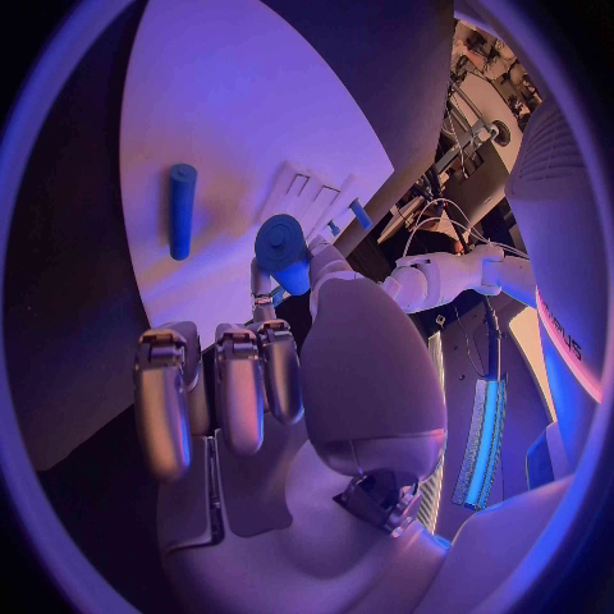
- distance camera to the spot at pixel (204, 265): 14 cm
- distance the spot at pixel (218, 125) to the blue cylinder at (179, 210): 4 cm
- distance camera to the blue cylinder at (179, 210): 7 cm
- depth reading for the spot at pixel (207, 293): 18 cm
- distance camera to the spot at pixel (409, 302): 32 cm
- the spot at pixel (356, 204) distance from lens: 24 cm
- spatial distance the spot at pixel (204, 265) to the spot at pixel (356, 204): 22 cm
